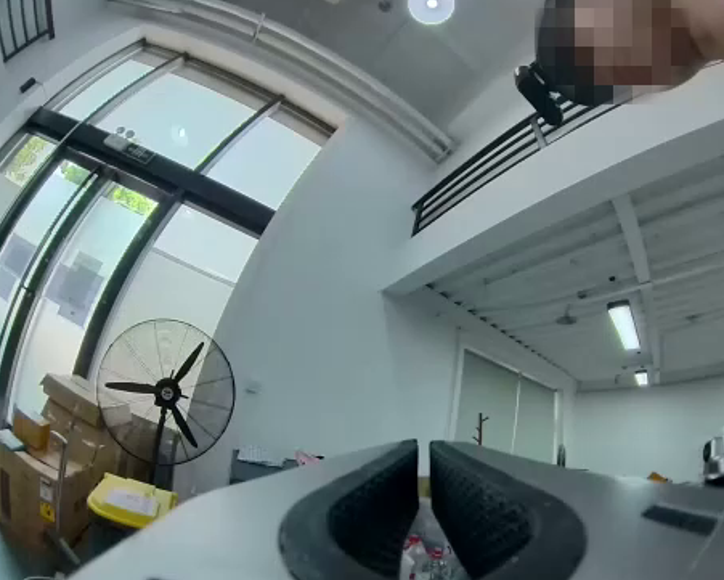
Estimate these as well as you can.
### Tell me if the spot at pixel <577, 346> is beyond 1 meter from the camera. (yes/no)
Yes.

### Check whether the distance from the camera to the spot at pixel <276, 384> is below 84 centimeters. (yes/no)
No.

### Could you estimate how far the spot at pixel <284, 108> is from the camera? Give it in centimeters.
338.9 centimeters.

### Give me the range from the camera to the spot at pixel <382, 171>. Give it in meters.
3.266 meters.

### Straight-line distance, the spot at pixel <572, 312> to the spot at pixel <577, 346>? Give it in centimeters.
206.2 centimeters.

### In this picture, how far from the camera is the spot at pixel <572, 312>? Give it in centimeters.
177.2 centimeters.

